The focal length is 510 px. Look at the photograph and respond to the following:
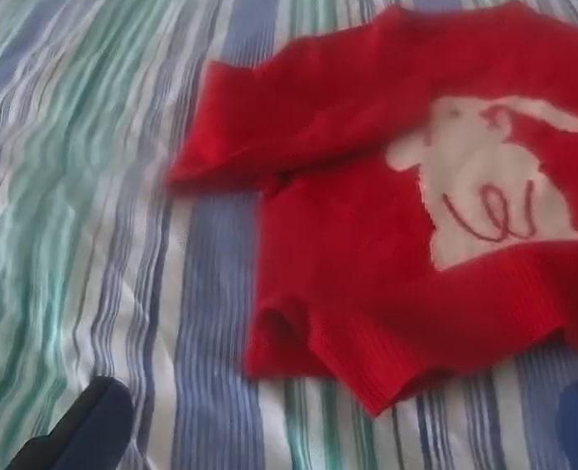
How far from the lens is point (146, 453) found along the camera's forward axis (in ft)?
0.94

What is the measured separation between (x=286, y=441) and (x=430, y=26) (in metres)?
0.40

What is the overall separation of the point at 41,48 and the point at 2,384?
424 mm

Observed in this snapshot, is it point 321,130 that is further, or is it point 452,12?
point 452,12

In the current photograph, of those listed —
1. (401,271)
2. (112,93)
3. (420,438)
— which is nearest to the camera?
(420,438)

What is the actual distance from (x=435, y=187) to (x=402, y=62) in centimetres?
14.7

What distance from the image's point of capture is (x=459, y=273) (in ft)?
1.01

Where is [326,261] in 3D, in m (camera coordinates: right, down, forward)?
(0.026, 0.018, 0.351)

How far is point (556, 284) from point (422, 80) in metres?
0.24

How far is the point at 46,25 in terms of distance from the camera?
59.7 cm

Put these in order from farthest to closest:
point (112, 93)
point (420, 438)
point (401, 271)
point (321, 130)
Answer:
point (112, 93) → point (321, 130) → point (401, 271) → point (420, 438)

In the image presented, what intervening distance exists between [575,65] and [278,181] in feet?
1.00

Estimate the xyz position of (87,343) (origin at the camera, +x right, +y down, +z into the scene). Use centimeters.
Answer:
(-14.2, 7.5, 33.6)

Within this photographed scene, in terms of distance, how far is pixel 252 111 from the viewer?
1.374 feet

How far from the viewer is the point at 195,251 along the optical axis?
1.214 ft

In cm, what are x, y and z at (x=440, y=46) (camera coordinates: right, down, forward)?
(14.2, -18.1, 45.4)

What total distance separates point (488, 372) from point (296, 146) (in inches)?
8.74

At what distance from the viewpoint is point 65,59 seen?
53.0 cm

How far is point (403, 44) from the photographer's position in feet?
1.52

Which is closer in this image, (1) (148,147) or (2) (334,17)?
(1) (148,147)

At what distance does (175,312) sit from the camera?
345 millimetres

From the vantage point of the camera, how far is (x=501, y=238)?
0.34m

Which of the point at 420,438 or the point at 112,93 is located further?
the point at 112,93
